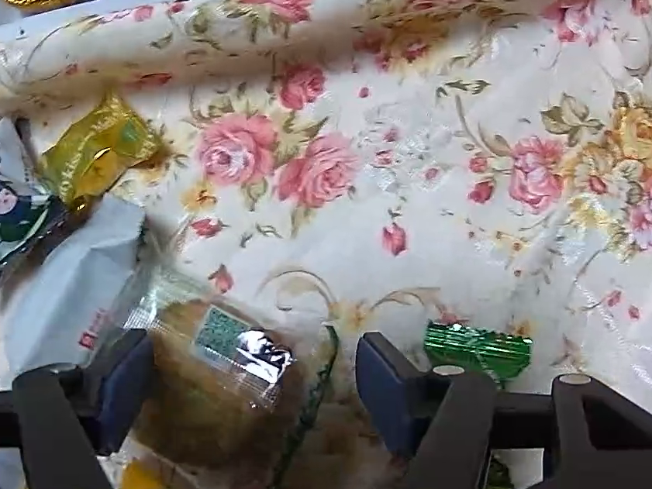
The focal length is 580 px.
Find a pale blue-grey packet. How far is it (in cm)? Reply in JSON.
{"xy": [76, 284], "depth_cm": 17.9}
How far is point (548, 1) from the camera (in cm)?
18.4
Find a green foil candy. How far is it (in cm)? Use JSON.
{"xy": [479, 350], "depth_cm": 16.4}
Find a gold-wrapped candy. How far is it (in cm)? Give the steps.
Location: (99, 145)
Edge pixels: (71, 124), (120, 178)
Size in the image = √((120 − 71)² + (178 − 124)²) = 73 px
Actual size ≈ 2.6 cm
Distance from the camera = focal length × actual size / size in the image = 580 × 2.6 / 73 = 20.7 cm
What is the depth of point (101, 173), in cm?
19.9
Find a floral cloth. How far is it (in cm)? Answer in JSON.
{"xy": [479, 67], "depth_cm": 19.5}
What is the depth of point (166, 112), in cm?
21.1
